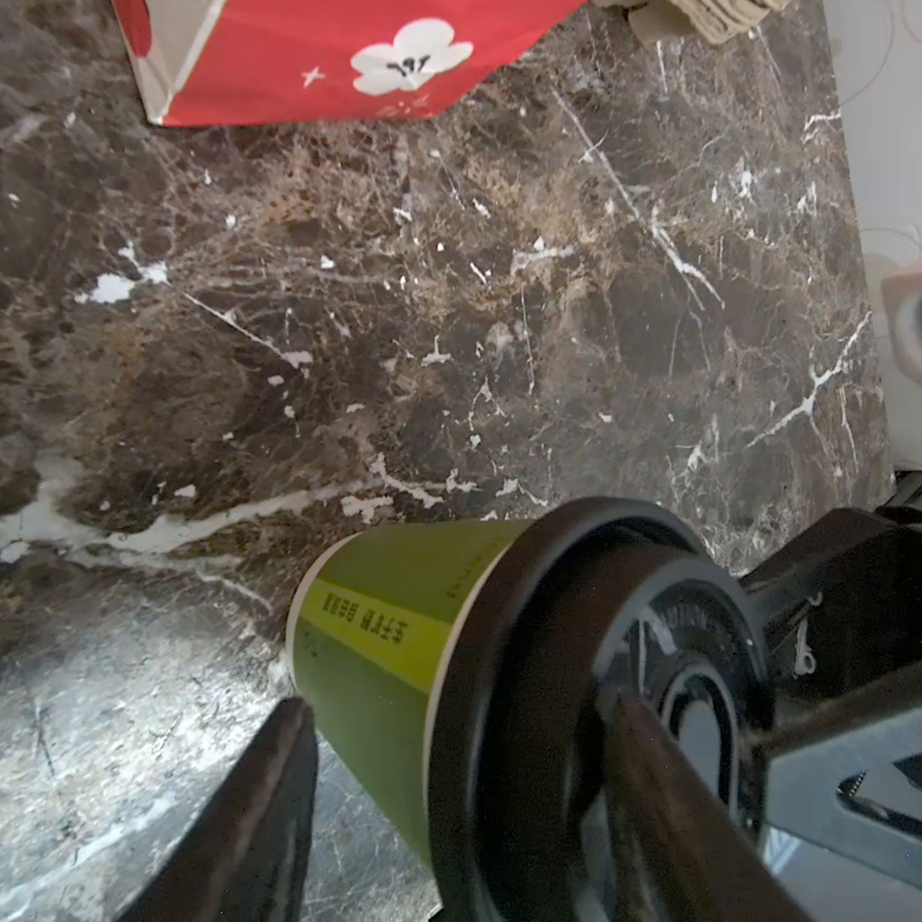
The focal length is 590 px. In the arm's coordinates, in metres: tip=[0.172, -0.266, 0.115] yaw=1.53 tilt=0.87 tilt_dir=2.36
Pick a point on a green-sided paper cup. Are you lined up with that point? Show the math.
Green-sided paper cup: pixel (383, 600)
Where the gripper would land if it went straight down: (453, 729)
Error right in the picture ≈ 0.015 m (measured parallel to the ground, though from here the point appears left of the landing spot)
Error up in the picture ≈ 0.011 m
Picture right, in the arm's axes = (cos(yaw), sin(yaw)) = (cos(1.53), sin(1.53)) = (0.041, 0.999)
Picture up, in the arm's axes = (-sin(yaw), cos(yaw)) = (-0.999, 0.041)
Move = error right × picture right + error up × picture up = 0.015 × (0.041, 0.999) + 0.011 × (-0.999, 0.041) = (-0.010, 0.015) m
New position = tip + move = (0.172, -0.266) + (-0.010, 0.015) = (0.162, -0.251) m
Length of the move = √((-0.010)² + 0.015²) = 0.018 m
Lined up (within 0.02 m)? 0.018 < 0.02, so yes
